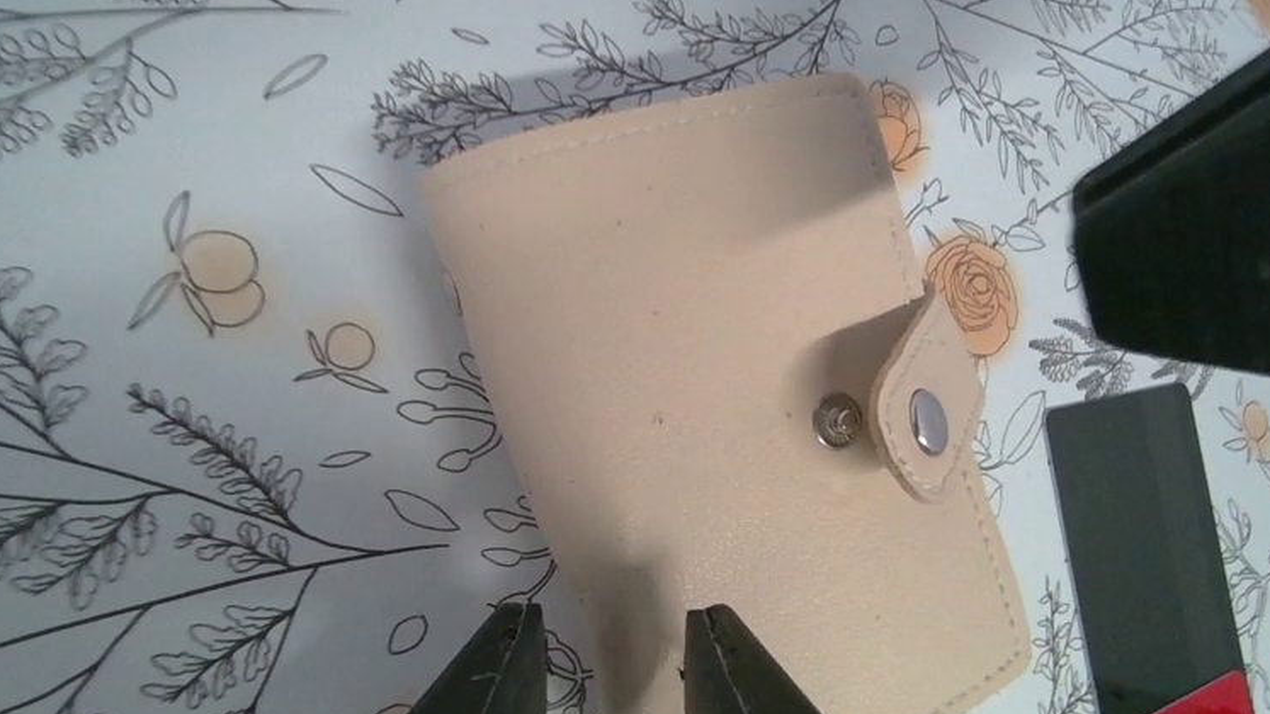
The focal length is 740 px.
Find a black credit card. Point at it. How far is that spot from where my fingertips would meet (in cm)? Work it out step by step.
Where the fingertips would meet: at (619, 644), depth ≈ 9.5 cm
Black credit card: at (1150, 577), depth ≈ 16.7 cm
Forward = object depth - fingertip depth = 16.7 - 9.5 = 7.2 cm
Right of the fingertips ≈ 12.4 cm
Down from the fingertips ≈ 1.1 cm
Distance = √(forward² + right² + down²) = √(7.2² + 12.4² + 1.1²) = 14.4 cm
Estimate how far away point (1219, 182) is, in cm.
6.5
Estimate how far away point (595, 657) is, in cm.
10.0
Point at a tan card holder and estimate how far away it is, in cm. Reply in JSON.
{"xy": [674, 245], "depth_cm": 10.2}
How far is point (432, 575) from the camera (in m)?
0.106
